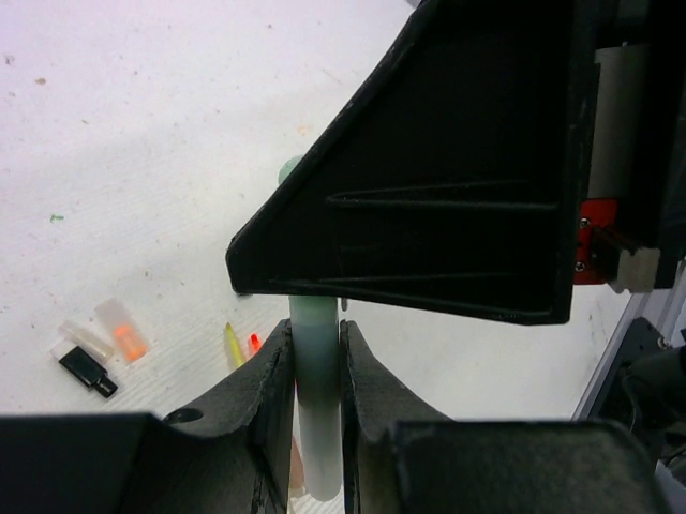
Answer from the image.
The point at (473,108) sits 0.079 m from the camera.
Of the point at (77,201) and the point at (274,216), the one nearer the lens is the point at (274,216).
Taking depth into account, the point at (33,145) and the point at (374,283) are 0.314 m apart.
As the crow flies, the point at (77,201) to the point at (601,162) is 0.316 m.
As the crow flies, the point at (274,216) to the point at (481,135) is 0.050 m.
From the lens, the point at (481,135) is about 0.081 m away.
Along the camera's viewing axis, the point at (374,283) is 0.097 m out.
